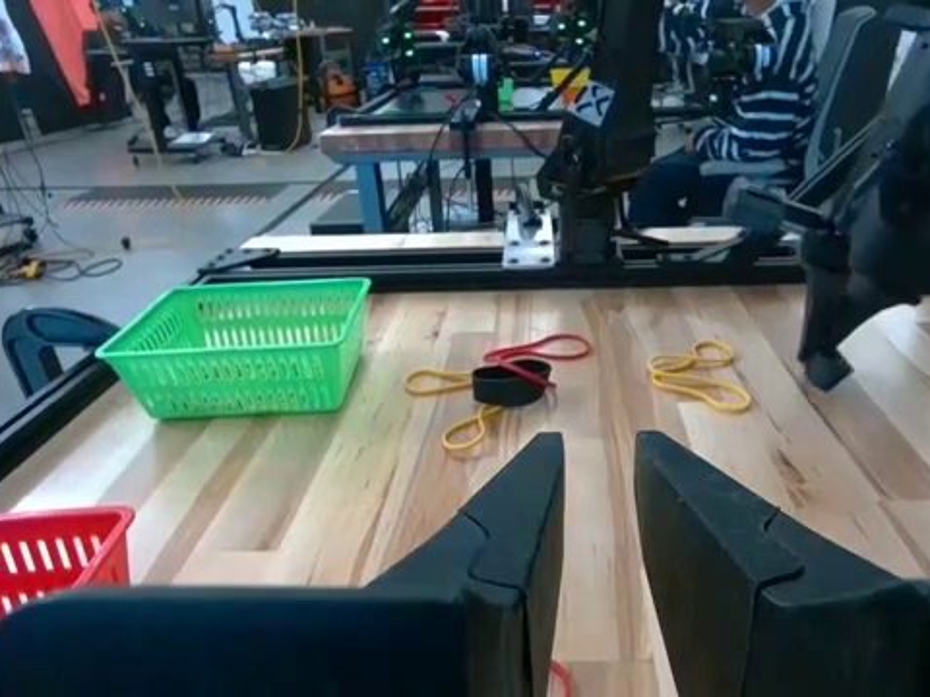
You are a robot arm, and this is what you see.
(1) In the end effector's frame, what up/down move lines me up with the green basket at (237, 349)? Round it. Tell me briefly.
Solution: It's 7 centimetres down in the gripper's frame.
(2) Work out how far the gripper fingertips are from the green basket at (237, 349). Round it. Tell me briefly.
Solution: Estimated at 34 centimetres.
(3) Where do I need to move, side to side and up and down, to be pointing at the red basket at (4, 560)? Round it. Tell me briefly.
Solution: Translate 23 centimetres left and 11 centimetres down.
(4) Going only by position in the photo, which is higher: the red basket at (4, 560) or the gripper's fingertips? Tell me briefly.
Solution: The gripper's fingertips are higher in the photo.
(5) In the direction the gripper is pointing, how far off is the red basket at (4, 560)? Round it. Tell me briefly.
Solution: 11 centimetres in the pointing direction.
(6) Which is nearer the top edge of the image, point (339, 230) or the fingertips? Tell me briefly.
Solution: Point (339, 230) is nearer the top of the image than the fingertips.
